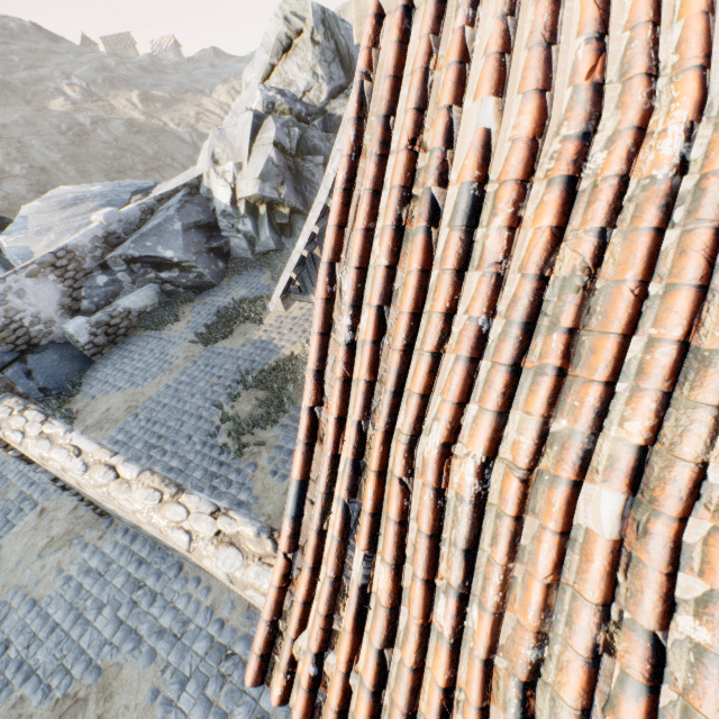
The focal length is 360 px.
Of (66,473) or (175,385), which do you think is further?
(175,385)

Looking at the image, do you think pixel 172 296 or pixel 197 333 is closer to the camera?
pixel 197 333

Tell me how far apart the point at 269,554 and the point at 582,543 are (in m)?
2.15

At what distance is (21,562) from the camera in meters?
6.53

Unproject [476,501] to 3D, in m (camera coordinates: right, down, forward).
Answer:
(0.55, 0.67, 1.69)

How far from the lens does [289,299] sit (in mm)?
5516

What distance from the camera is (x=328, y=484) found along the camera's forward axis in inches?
82.4

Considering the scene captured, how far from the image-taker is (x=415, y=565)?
5.94 feet

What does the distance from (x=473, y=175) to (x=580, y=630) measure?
2072 millimetres

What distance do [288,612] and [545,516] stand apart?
165cm

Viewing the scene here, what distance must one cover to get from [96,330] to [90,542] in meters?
6.98

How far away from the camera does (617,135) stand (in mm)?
1533

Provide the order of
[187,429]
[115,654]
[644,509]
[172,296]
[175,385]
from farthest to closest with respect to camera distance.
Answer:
[172,296], [175,385], [187,429], [115,654], [644,509]

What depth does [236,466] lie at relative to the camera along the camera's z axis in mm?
7180

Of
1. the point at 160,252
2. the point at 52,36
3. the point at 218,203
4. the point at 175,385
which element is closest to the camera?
the point at 175,385

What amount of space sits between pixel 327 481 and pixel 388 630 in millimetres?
801

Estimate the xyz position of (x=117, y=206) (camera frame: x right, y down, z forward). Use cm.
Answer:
(-1096, -694, 1628)

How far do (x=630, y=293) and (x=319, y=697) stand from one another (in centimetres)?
264

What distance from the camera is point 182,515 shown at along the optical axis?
10.4 ft

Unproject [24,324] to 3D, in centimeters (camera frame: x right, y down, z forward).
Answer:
(-950, -100, 1019)

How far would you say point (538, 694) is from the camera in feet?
5.14

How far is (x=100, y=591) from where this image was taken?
586 cm

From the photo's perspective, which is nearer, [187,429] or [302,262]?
[302,262]
